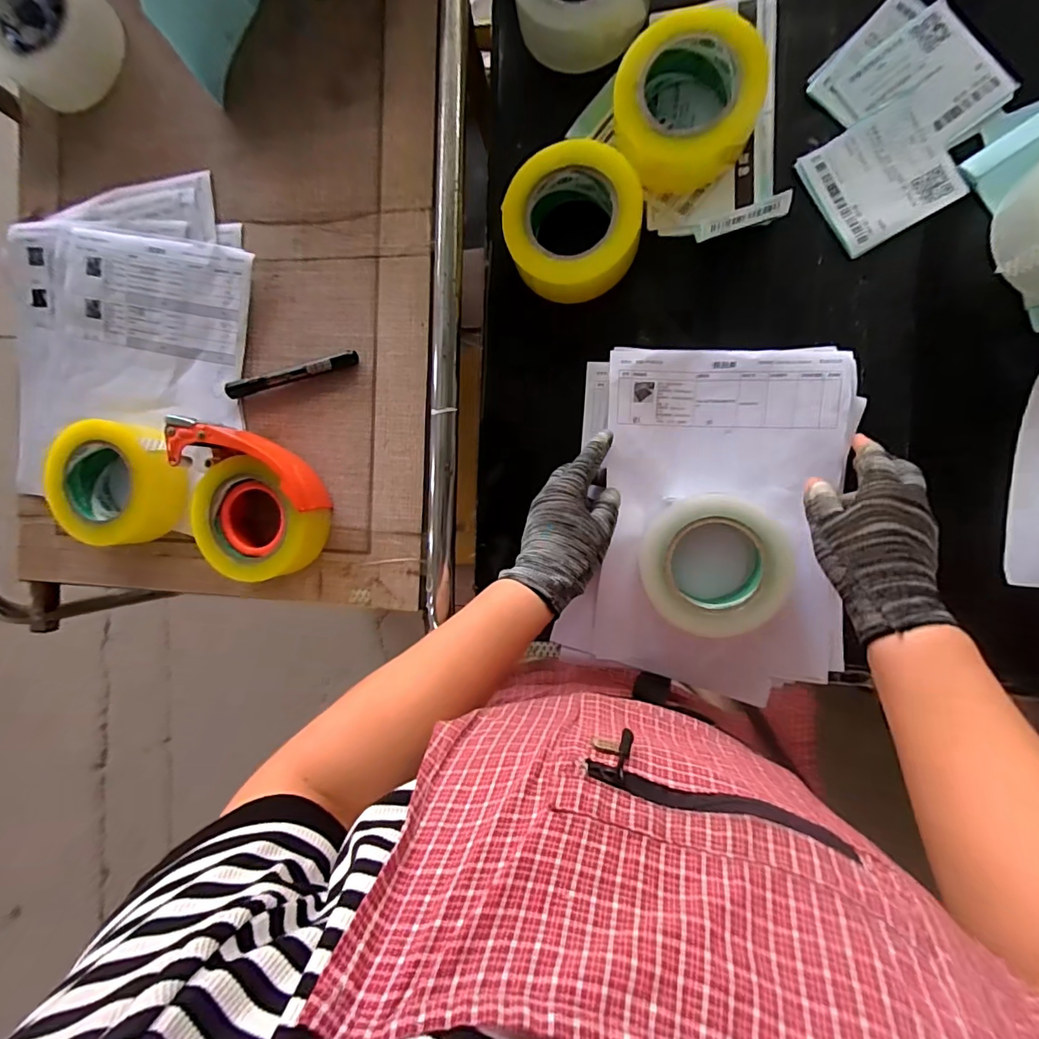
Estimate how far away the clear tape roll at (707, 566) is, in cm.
44.4
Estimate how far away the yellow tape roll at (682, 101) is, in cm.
43.8
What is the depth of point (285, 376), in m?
0.483
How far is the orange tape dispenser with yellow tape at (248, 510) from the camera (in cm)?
47.5
